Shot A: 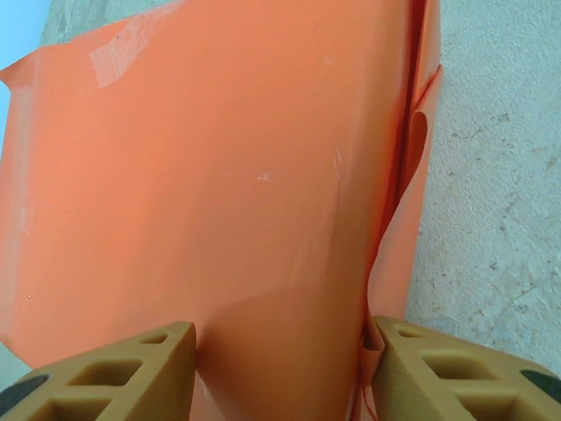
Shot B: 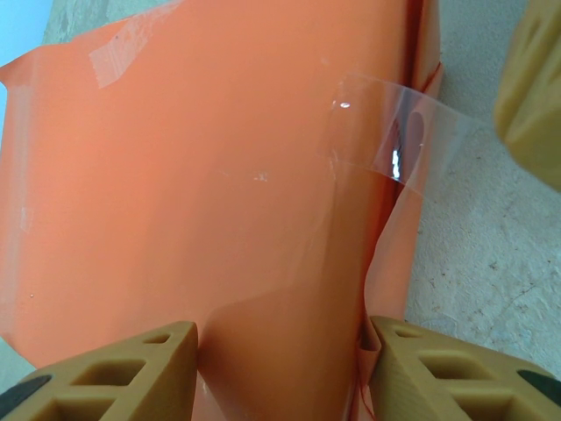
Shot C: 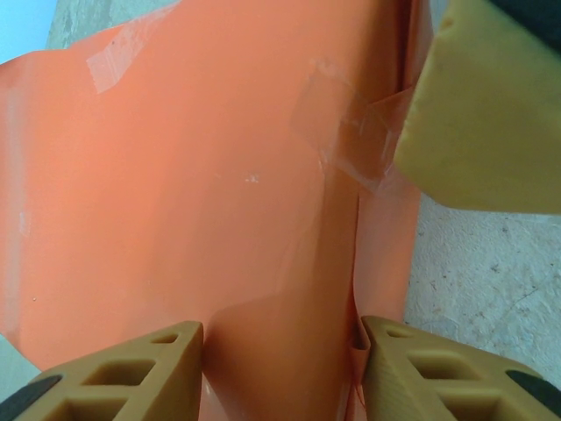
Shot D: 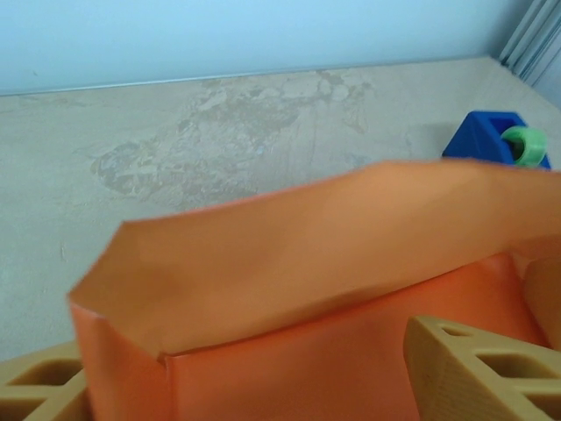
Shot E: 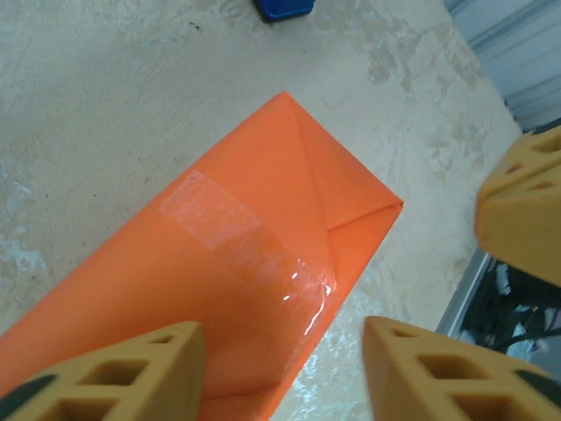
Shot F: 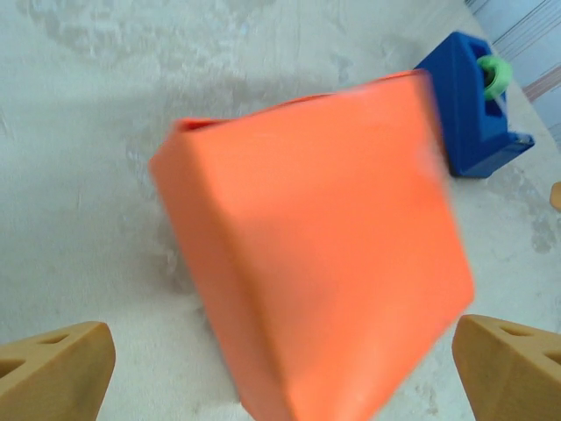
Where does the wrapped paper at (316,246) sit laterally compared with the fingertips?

right 16 millimetres

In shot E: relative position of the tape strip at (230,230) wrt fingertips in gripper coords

left 15 millimetres / up 19 millimetres / forward 23 millimetres

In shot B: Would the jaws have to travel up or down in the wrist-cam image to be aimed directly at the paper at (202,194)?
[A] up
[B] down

A

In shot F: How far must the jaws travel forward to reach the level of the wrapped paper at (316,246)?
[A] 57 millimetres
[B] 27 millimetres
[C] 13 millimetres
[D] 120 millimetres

A

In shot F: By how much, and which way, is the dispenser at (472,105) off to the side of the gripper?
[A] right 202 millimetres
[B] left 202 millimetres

A

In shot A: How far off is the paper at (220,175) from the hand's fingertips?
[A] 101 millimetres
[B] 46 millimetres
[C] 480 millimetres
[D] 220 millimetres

B

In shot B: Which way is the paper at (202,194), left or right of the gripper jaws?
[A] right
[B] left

B

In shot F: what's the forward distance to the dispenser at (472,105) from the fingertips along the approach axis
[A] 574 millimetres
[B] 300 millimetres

B

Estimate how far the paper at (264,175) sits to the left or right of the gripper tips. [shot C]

left 4 millimetres

